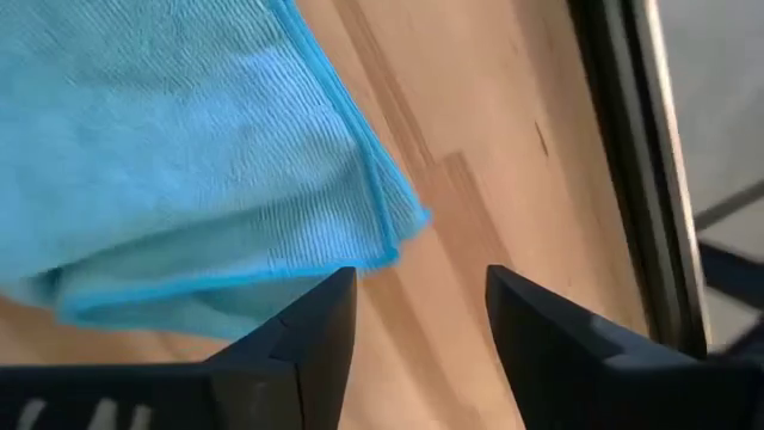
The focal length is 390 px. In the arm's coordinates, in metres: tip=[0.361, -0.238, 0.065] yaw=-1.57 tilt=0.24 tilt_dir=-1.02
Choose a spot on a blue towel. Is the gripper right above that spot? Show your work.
Blue towel: pixel (203, 183)
Spot straight below the gripper: (380, 225)
Error right in the picture ≈ -0.071 m
Error up in the picture ≈ 0.020 m
Picture right, in the arm's axes = (cos(yaw), sin(yaw)) = (cos(-1.57), sin(-1.57)) = (0.001, -1.000)
Picture up, in the arm's axes = (-sin(yaw), cos(yaw)) = (1.000, 0.001)
Move = error right × picture right + error up × picture up = -0.071 × (0.001, -1.000) + 0.020 × (1.000, 0.001) = (0.020, 0.071) m
New position = tip + move = (0.361, -0.238) + (0.020, 0.071) = (0.381, -0.167) m
Distance to move = √(0.020² + 0.071²) = 0.074 m
Lined up (within 0.02 m)? 0.074 ≥ 0.02, so no
